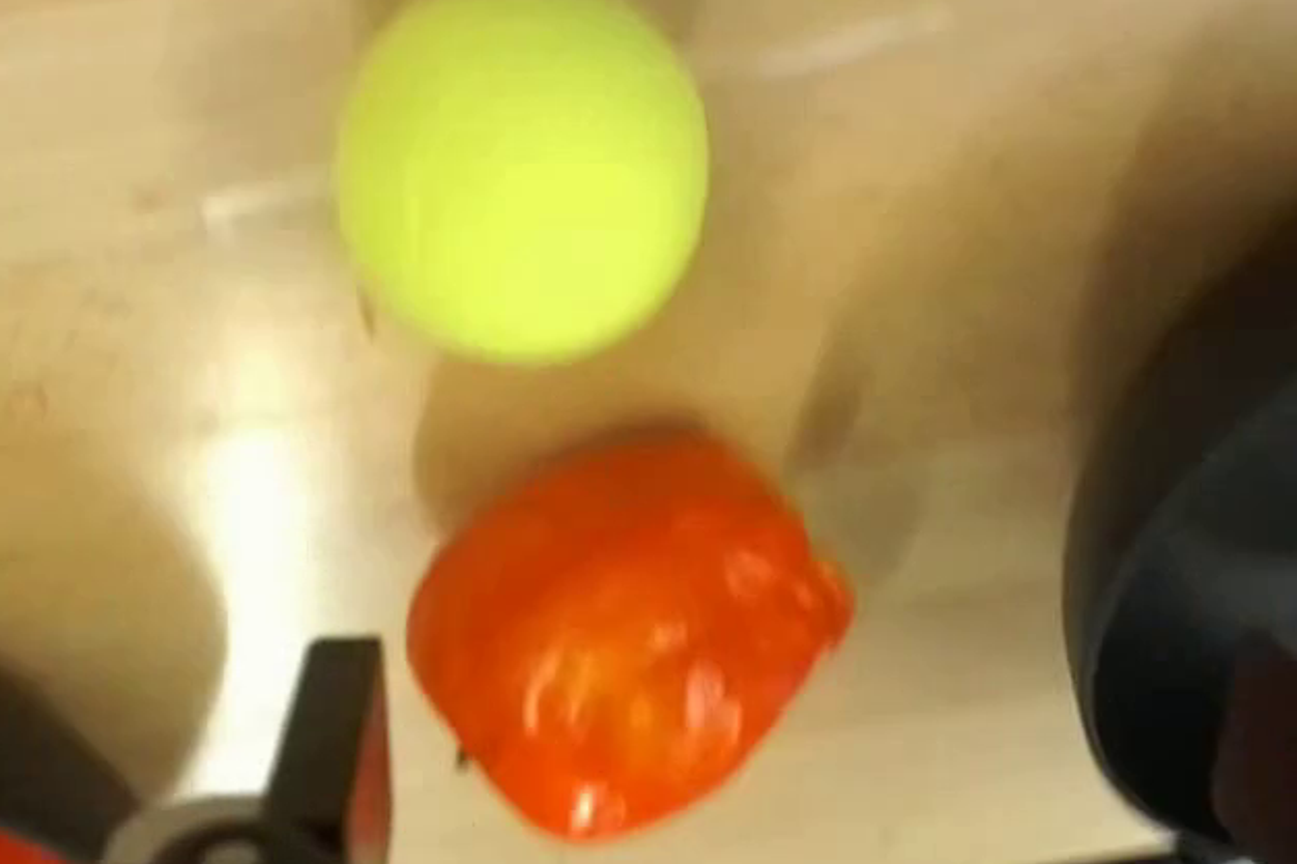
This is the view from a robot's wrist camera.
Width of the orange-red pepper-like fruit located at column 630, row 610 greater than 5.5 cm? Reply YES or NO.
YES

